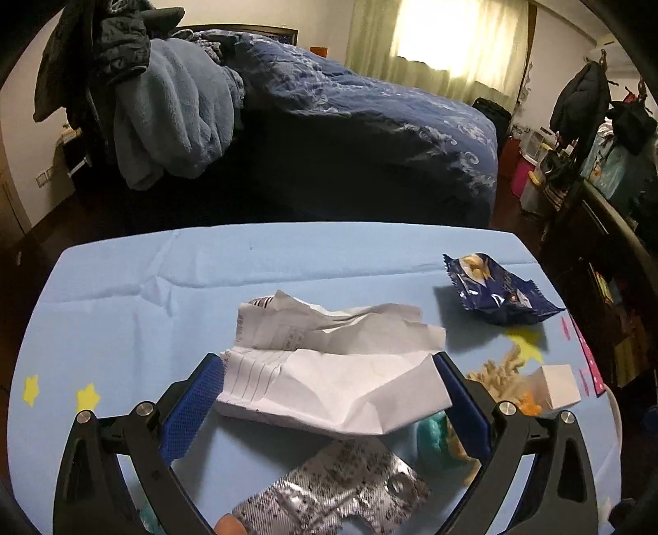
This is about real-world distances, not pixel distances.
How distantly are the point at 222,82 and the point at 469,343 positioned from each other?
0.658 meters

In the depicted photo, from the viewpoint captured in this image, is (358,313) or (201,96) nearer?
(358,313)

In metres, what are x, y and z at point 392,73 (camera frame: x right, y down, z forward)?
(0.810, -2.509, 2.162)

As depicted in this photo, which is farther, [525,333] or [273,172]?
[273,172]

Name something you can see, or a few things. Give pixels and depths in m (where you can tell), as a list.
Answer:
- dark blue snack bag (493, 292): 0.153 m
- tan paper wad (499, 370): 0.099 m
- small white box (557, 384)
- silver blister pack (337, 489): 0.087 m

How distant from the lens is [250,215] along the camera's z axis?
30.79 inches

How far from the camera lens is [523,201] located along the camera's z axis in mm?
1579

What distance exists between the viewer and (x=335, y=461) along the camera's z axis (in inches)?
3.81

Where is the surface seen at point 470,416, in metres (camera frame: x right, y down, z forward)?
(0.050, 0.046, 0.067)

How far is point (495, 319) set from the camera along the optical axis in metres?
0.164

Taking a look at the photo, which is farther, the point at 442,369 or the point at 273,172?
the point at 273,172

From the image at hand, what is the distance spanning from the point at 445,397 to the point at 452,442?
0.128 ft

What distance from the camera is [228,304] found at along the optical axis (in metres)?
0.156

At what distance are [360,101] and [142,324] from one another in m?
0.582

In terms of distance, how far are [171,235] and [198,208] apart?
0.495m

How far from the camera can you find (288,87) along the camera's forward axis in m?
0.472

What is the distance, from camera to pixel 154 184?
1.423 feet

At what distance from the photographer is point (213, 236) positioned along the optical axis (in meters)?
0.196
